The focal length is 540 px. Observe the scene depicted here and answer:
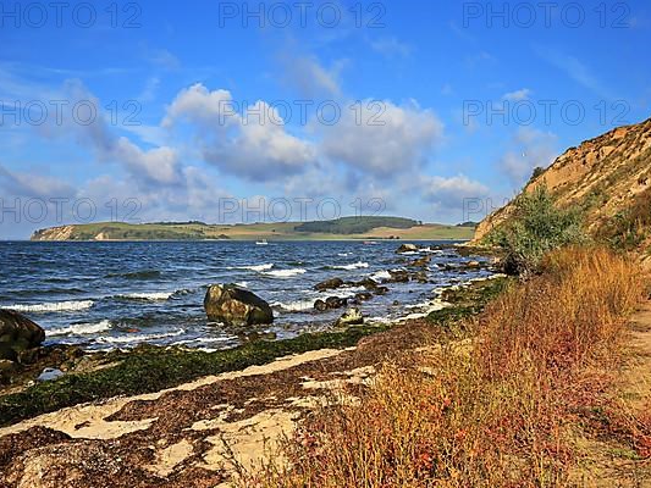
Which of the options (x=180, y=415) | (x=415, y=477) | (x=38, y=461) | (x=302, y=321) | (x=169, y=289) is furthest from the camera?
(x=169, y=289)

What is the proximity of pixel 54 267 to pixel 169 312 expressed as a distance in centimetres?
3466

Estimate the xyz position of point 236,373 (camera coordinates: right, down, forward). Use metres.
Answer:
(-2.12, 3.10, 13.01)

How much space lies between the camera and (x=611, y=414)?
21.0 ft

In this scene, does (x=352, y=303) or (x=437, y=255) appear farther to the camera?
(x=437, y=255)

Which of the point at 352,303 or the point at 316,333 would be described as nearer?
the point at 316,333

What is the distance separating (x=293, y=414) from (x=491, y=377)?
323 cm

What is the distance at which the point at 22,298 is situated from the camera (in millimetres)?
31119

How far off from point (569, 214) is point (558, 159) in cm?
5835

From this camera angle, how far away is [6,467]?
7.00 m

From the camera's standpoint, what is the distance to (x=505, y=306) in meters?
10.3

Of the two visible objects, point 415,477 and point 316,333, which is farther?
point 316,333

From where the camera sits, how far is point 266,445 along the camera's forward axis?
676cm

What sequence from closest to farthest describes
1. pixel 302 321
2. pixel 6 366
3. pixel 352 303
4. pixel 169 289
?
pixel 6 366 → pixel 302 321 → pixel 352 303 → pixel 169 289

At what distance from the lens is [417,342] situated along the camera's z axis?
11752 mm

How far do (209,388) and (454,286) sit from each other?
25.6 meters

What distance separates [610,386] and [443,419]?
11.9 ft

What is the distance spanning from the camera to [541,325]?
353 inches

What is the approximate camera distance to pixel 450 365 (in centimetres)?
638

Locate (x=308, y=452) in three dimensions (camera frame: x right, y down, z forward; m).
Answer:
(-0.15, 1.84, 4.80)

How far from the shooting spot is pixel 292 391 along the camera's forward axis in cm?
992

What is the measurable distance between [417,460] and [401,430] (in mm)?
286

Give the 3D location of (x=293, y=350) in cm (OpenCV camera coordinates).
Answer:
(-92, 312, 1590)
